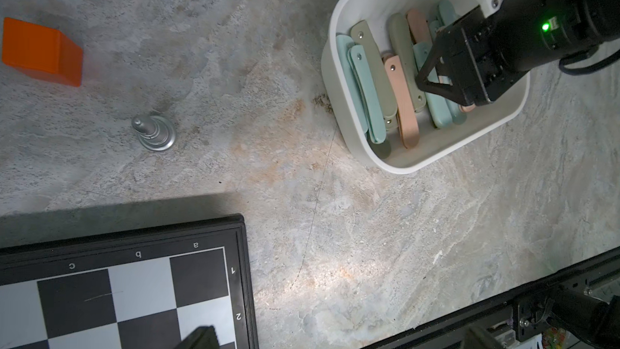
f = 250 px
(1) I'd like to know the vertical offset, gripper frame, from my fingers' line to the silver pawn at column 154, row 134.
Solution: up by 3.9 cm
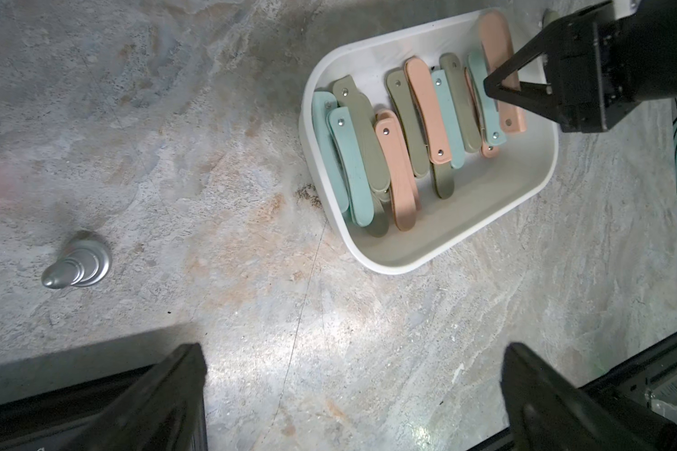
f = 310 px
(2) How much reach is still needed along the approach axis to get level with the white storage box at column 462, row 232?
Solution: 14.5 cm
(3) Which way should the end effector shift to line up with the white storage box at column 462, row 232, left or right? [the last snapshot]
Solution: right
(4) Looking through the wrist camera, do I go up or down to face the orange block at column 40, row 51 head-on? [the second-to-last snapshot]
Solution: up
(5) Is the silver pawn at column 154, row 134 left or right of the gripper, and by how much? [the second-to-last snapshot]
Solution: left by 14.1 cm
